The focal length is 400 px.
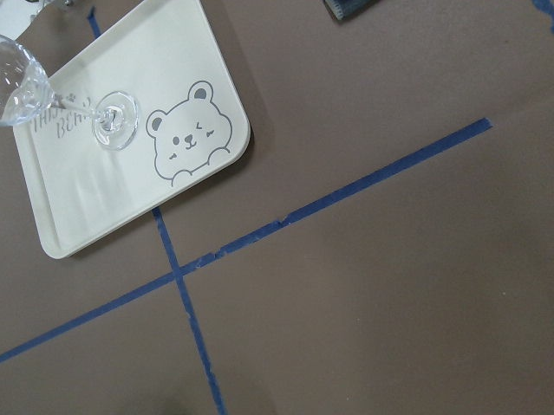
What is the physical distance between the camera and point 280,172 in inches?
15.16

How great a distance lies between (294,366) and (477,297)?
0.17 meters

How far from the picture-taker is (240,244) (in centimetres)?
39.7

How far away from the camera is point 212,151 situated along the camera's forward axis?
1.358 ft

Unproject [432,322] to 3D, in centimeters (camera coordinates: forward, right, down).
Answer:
(32.3, 12.5, 9.3)

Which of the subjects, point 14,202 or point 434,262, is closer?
point 434,262

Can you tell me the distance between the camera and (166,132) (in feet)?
1.45

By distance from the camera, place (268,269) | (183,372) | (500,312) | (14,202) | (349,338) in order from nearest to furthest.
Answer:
(500,312), (349,338), (268,269), (183,372), (14,202)

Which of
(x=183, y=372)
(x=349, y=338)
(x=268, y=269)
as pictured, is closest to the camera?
(x=349, y=338)

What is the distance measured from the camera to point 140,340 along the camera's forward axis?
0.44m

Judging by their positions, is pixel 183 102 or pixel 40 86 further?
pixel 183 102

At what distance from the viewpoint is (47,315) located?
500 mm

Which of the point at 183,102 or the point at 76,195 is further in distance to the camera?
the point at 76,195

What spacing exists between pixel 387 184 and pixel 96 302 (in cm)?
35.5

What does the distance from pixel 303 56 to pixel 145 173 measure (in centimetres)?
21.3

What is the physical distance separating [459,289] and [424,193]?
8.1cm

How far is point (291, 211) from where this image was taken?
377 mm

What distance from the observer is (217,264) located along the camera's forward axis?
1.332 feet

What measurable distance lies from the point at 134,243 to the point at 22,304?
20.2cm

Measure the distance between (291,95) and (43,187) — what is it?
349 millimetres

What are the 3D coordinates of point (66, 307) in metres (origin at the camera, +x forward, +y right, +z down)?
(0.487, -0.256, 0.121)

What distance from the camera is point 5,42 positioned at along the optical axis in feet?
1.09

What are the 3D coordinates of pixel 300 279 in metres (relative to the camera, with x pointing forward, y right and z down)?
(0.370, 0.022, 0.066)
